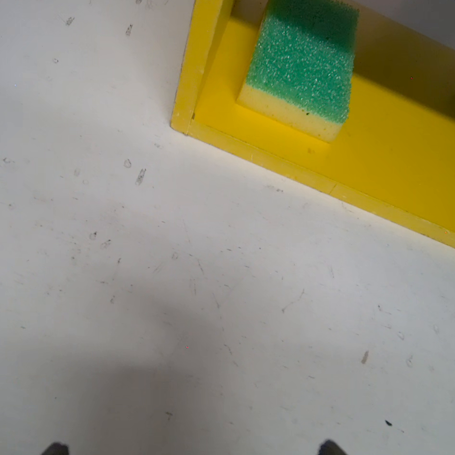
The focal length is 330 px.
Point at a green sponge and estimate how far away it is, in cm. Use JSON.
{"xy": [296, 86], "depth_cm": 19.9}
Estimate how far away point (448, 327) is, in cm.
19.9
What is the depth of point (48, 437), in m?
0.14
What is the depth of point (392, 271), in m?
0.21
